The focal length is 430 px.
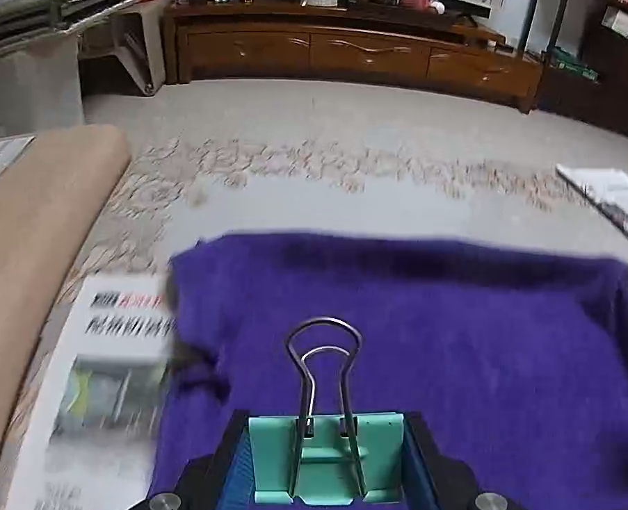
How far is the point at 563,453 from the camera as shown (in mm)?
211

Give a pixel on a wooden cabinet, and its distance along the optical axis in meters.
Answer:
(355, 54), 1.843 meters

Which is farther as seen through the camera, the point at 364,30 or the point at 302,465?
the point at 364,30

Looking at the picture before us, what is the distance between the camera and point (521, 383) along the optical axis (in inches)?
9.86

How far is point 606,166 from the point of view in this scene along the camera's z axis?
168.6 cm

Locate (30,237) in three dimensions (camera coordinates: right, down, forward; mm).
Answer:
(-219, -21, 279)

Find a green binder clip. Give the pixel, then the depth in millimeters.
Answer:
(327, 467), 104 millimeters

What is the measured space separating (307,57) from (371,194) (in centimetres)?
168.0

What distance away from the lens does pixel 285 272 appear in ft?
0.97

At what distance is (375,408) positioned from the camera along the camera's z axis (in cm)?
23.4

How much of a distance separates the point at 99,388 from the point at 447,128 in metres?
1.70

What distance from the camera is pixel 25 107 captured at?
1058 mm

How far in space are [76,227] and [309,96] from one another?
161.7 cm

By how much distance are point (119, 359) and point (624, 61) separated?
277.8 centimetres

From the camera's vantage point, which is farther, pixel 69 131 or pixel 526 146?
pixel 526 146

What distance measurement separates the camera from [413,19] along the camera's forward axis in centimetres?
173.1

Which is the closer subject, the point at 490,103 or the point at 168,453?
the point at 168,453

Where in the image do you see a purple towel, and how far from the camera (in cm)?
(473,367), 25.9 cm

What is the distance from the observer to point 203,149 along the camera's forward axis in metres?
0.47

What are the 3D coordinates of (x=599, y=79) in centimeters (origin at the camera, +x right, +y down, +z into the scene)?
(163.8, -110.3, 195.7)
